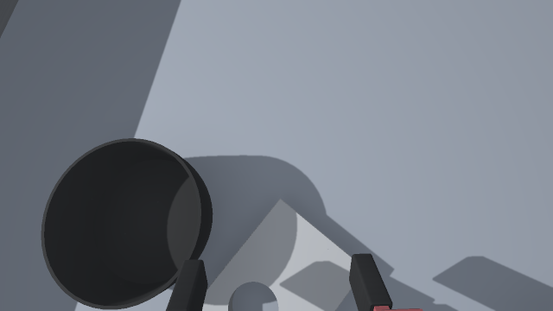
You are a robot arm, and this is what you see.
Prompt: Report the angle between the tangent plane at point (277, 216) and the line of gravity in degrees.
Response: 90

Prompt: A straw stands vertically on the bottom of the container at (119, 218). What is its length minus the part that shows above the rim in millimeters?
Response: 31

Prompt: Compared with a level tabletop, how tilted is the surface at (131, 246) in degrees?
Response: 0

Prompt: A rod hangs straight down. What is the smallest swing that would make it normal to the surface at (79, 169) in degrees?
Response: 88

